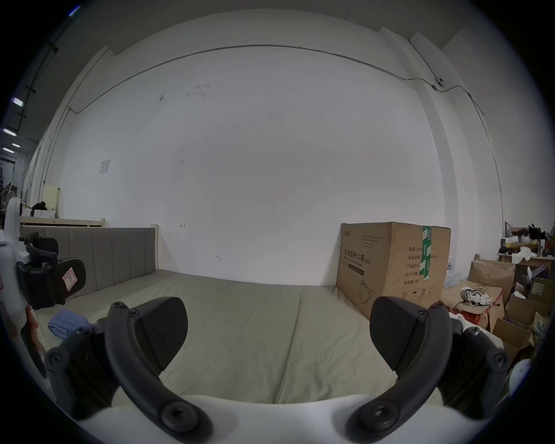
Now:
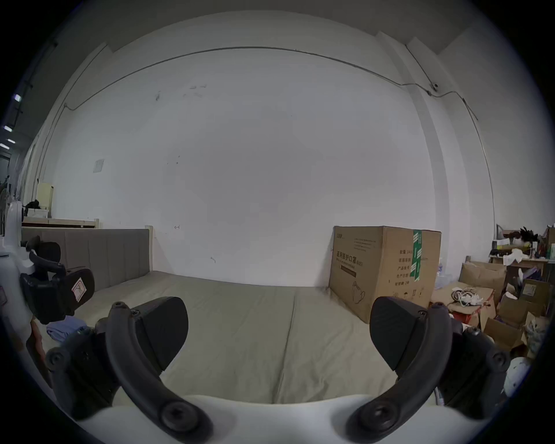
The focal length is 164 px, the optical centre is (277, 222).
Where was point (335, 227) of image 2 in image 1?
[342, 224]
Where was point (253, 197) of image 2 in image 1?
[258, 194]
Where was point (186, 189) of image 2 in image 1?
[191, 188]
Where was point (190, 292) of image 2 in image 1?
[194, 291]
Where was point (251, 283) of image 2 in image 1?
[257, 281]
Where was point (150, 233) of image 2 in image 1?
[156, 232]
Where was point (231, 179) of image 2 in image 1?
[237, 177]
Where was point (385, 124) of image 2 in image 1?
[391, 119]
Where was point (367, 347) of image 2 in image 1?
[374, 349]
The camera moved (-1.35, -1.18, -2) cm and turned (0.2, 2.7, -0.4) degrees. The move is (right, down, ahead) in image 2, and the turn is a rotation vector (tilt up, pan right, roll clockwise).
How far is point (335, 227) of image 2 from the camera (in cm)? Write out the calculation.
In image 1: (342, 224)
Lens distortion: small
Without the rotation = (342, 224) rotated by (-0.2, -2.7, 0.4) degrees = (333, 225)
Disparity in x = 333 - 335 = -2 px, too small to triangulate
Estimated depth: about 125.7 cm
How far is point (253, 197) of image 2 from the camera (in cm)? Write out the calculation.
In image 1: (258, 194)
Lens distortion: small
Without the rotation = (258, 194) rotated by (-0.2, -2.7, 0.4) degrees = (250, 194)
Disparity in x = 250 - 253 = -3 px, too small to triangulate
Estimated depth: about 123.2 cm
